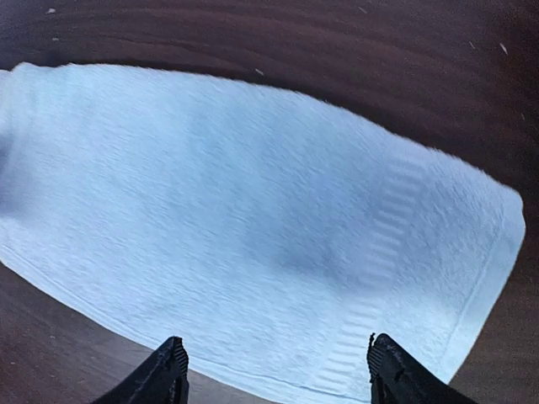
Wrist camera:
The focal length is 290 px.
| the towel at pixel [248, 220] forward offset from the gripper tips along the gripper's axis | 7.1 cm |
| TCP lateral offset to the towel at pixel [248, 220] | Left 1.5 cm |
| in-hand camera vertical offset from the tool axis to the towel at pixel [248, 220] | Up 1.6 cm |
